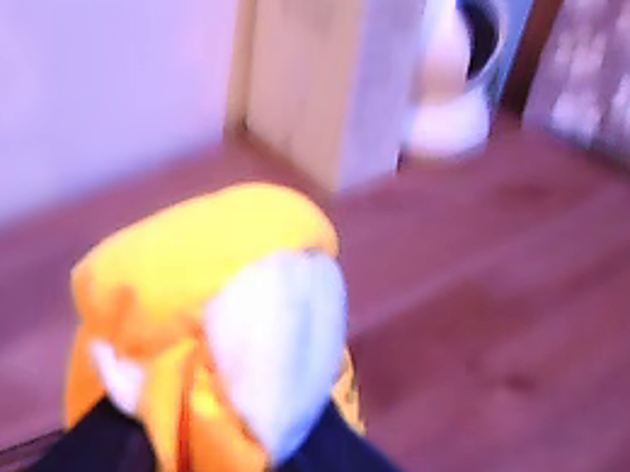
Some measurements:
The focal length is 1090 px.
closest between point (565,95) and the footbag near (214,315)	the footbag near (214,315)
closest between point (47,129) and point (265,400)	point (265,400)
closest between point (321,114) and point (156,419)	point (156,419)
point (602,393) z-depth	0.57m
